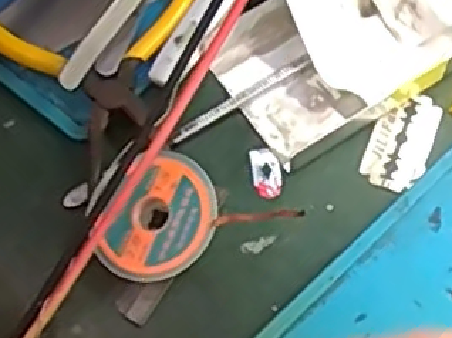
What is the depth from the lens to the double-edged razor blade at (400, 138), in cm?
30.3
